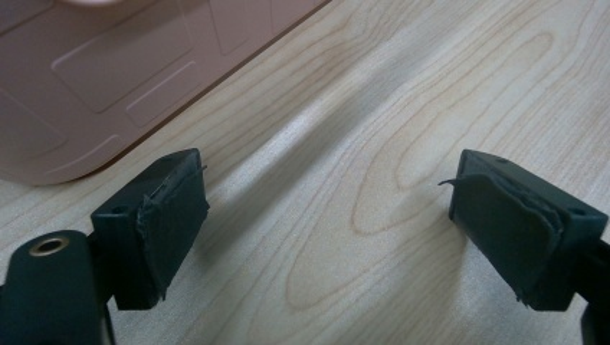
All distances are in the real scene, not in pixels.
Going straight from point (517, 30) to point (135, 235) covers 0.17 m.
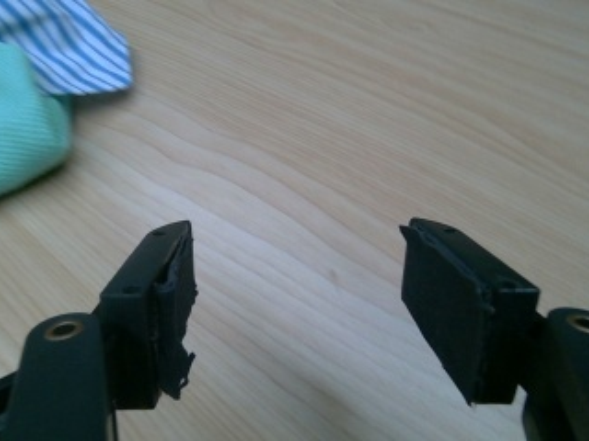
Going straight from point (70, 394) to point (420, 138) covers 0.20 m.
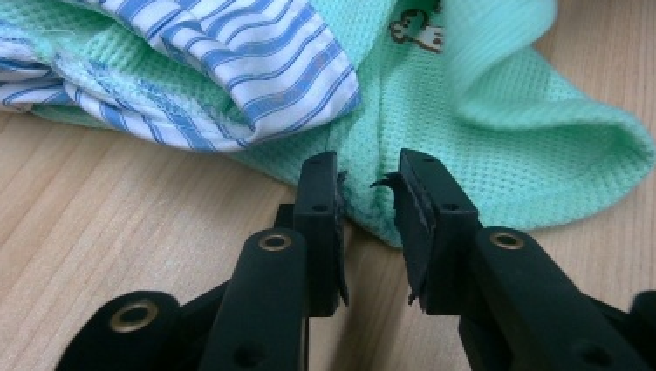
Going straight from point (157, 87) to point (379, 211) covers 0.07 m.
